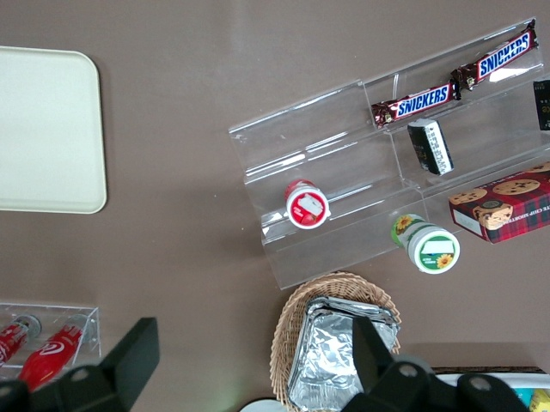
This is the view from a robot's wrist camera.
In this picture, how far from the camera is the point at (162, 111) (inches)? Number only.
21.8
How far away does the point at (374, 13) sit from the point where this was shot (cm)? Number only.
52.9
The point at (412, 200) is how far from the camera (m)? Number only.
0.503
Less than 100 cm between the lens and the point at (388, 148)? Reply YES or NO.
YES
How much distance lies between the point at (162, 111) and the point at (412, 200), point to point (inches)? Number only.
16.3
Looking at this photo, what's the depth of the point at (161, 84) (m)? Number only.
0.543
